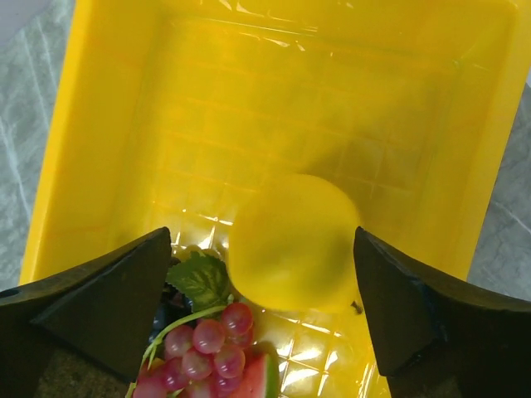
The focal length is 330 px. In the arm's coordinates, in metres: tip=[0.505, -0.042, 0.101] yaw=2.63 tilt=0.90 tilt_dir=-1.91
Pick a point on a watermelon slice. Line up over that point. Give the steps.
Watermelon slice: pixel (260, 377)
Going straight down, the gripper lands at: (266, 235)
Offset right in the picture: about -0.018 m
Offset up in the picture: about -0.102 m
Picture right, in the arm's axes = (cos(yaw), sin(yaw)) = (cos(2.63), sin(2.63)) = (-0.872, 0.490)
Picture up, in the arm's axes = (-sin(yaw), cos(yaw)) = (-0.490, -0.872)
Move = offset right * picture right + offset up * picture up = -0.018 * (-0.872, 0.490) + (-0.102) * (-0.490, -0.872) = (0.066, 0.080) m
Goal = tip + move = (0.505, -0.042) + (0.066, 0.080) = (0.571, 0.038) m
Length of the move = sqrt(0.066^2 + 0.080^2) = 0.104 m
Lined up to begin with (within 0.02 m)? 0.104 >= 0.02, so no
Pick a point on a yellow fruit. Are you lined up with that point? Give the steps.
Yellow fruit: pixel (290, 245)
Going straight down, the gripper lands at: (266, 235)
Offset right in the picture: about 0.013 m
Offset up in the picture: about -0.004 m
Picture right, in the arm's axes = (cos(yaw), sin(yaw)) = (cos(2.63), sin(2.63)) = (-0.872, 0.490)
Picture up, in the arm's axes = (-sin(yaw), cos(yaw)) = (-0.490, -0.872)
Move = offset right * picture right + offset up * picture up = 0.013 * (-0.872, 0.490) + (-0.004) * (-0.490, -0.872) = (-0.009, 0.010) m
Goal = tip + move = (0.505, -0.042) + (-0.009, 0.010) = (0.496, -0.032) m
Length of the move = sqrt((-0.009)^2 + 0.010^2) = 0.013 m
Lined up (within 0.02 m)? 0.013 < 0.02, so yes
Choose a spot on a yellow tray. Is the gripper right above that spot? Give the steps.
Yellow tray: pixel (108, 124)
Going straight down, the gripper lands at: (266, 235)
Offset right in the picture: about -0.119 m
Offset up in the picture: about 0.069 m
Picture right, in the arm's axes = (cos(yaw), sin(yaw)) = (cos(2.63), sin(2.63)) = (-0.872, 0.490)
Picture up, in the arm's axes = (-sin(yaw), cos(yaw)) = (-0.490, -0.872)
Move = offset right * picture right + offset up * picture up = -0.119 * (-0.872, 0.490) + 0.069 * (-0.490, -0.872) = (0.070, -0.118) m
Goal = tip + move = (0.505, -0.042) + (0.070, -0.118) = (0.575, -0.160) m
Length of the move = sqrt(0.070^2 + (-0.118)^2) = 0.137 m
Lined up (within 0.02 m)? 0.137 >= 0.02, so no
